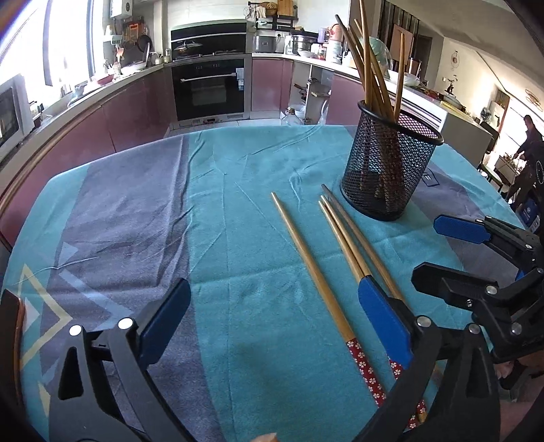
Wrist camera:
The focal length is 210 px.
**The point at (163, 248) is less than 9 cm from camera, true?**
No

**If you stretched a string from the point at (247, 285) straight to the point at (142, 211), how long would it be? Give it in centimetres. Just the number.**
13.2

**Can you tell how far the point at (360, 98) is from the camera? Give it in centimetres. Just the number.**
90.9

